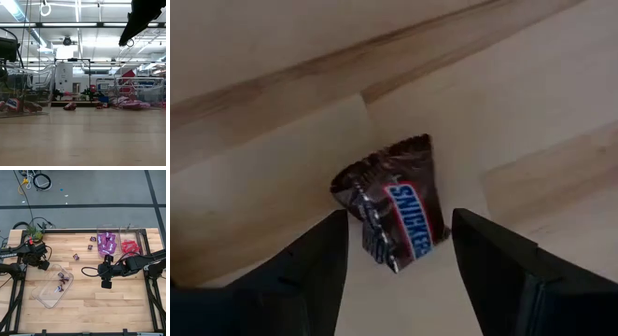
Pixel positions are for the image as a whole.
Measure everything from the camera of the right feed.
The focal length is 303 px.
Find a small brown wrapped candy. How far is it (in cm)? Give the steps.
Location: (390, 213)
Edges: (373, 153), (430, 249)
Apparent size = √((430 - 373)² + (249 - 153)²) = 112 px
Actual size ≈ 3.9 cm
Distance from the camera = focal length · actual size / apparent size = 303 · 3.9 / 112 = 10.6 cm
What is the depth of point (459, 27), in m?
0.098
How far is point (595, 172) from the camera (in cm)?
12.0
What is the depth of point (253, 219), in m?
0.118
